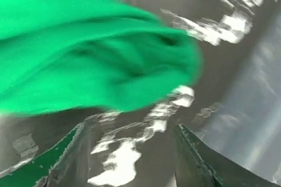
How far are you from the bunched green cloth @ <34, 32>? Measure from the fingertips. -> 9 cm.
